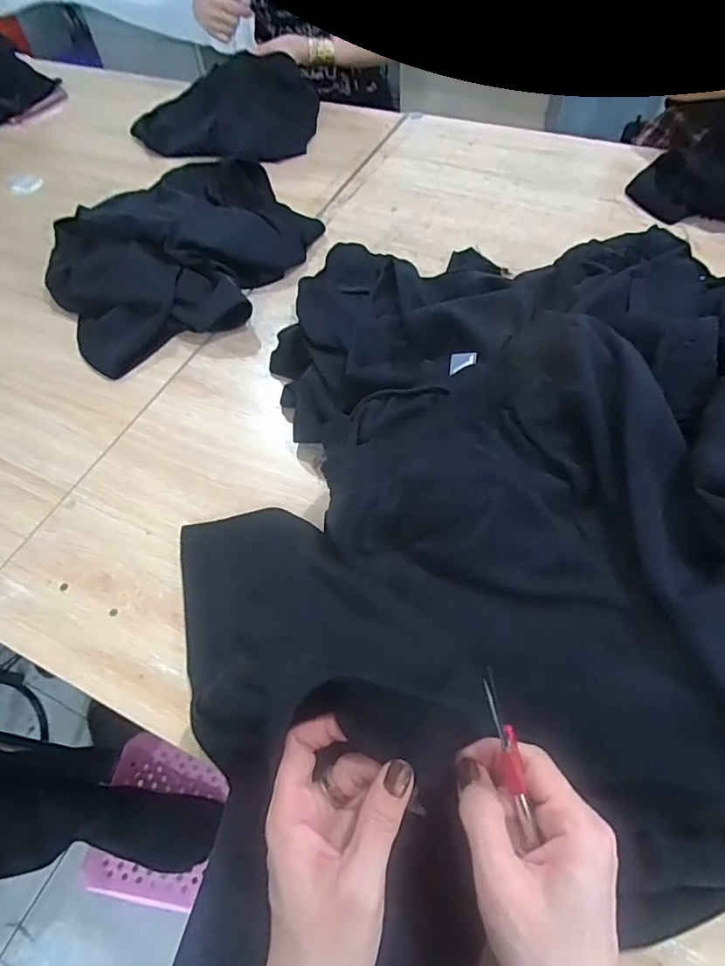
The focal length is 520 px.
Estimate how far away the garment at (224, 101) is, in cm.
102.8
